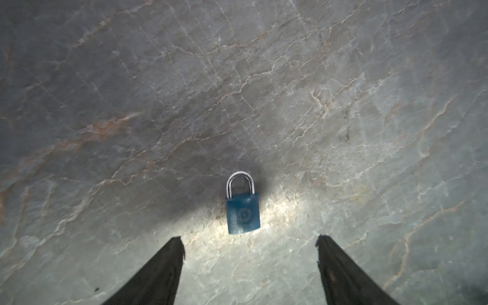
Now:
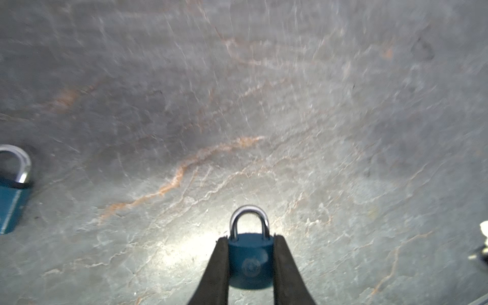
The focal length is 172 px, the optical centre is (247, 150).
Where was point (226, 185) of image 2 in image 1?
[88, 204]
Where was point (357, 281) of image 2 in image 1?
hidden
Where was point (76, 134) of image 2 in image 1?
out of view
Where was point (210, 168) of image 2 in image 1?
[51, 184]
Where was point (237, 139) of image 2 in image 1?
[88, 127]
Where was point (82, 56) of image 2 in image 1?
out of view
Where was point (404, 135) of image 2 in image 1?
[409, 58]
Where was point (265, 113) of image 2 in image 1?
[130, 71]
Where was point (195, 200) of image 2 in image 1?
[41, 239]
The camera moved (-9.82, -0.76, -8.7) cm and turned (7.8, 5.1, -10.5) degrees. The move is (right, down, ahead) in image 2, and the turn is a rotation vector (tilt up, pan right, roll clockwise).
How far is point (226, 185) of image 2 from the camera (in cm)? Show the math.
Same point in image 1: (88, 204)
Lens distortion: small
Corrected for the turn = (88, 204) rotated by (-7.8, -5.1, 10.5) degrees = (38, 201)
Disparity in x = 38 − 226 = -188 px
Pixels from centre = 38 − 247 = -209 px
Depth = (focal length × move right − pixels from centre × move ahead) ÷ disparity = (172 × (-9.82) − (-209) × (-8.7)) ÷ (-188) = (-1689.04 − 1818.3) ÷ (-188) = -3507.34 ÷ (-188) = 18.7 cm
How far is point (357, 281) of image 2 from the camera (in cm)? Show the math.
Same point in image 1: hidden, so can't triangulate
Depth by eye ≈ 23.5 cm
